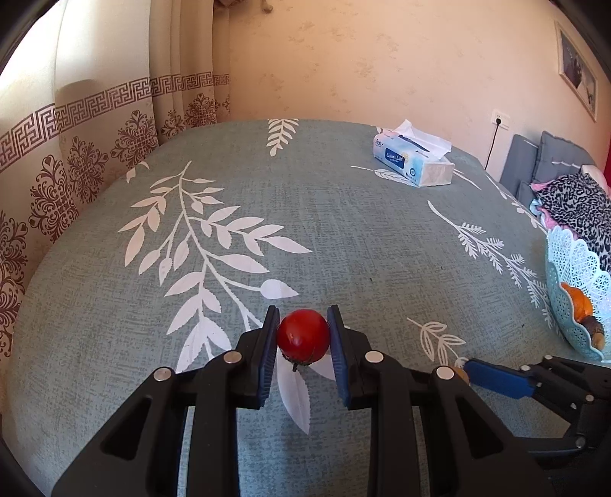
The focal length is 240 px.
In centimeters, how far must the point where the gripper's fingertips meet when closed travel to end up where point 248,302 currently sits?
5.4

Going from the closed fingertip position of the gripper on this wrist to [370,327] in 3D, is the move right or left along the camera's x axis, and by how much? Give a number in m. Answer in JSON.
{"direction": "right", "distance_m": 0.049}

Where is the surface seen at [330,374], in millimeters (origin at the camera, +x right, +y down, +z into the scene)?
(17, 75, 131)

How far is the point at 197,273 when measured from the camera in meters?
0.182

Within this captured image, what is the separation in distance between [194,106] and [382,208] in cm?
66.4

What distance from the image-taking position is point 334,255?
0.682ft

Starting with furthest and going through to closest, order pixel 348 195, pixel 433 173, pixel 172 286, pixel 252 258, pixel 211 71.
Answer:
pixel 211 71 → pixel 433 173 → pixel 348 195 → pixel 252 258 → pixel 172 286

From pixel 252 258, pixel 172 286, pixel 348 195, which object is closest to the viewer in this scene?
pixel 172 286

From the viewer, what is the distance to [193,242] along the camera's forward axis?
0.680ft

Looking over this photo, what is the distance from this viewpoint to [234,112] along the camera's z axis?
92.9cm

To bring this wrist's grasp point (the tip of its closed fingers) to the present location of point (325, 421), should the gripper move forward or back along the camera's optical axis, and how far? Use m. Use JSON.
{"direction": "back", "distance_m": 0.022}

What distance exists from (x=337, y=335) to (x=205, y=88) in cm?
77.2

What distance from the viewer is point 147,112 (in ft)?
1.173

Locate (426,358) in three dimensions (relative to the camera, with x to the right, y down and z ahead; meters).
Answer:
(0.087, 0.074, 0.137)

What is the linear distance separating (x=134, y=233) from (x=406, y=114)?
1213 millimetres

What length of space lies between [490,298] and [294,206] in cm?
23.1

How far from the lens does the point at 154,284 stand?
0.552 feet

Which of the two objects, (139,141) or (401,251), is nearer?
(401,251)

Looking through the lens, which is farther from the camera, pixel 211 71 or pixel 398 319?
pixel 211 71

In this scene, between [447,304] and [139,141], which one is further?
[139,141]

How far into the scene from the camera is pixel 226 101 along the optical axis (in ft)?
2.750

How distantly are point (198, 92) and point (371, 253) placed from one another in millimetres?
708

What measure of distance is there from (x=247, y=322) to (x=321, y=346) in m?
0.068

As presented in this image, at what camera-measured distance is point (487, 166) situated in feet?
3.556

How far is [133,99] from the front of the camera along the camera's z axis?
30.9cm

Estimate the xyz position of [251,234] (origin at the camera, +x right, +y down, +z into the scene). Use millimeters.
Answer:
(-49, -18, 221)

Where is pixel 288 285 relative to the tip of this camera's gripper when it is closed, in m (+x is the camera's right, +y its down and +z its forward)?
(-0.011, -0.009, 0.050)
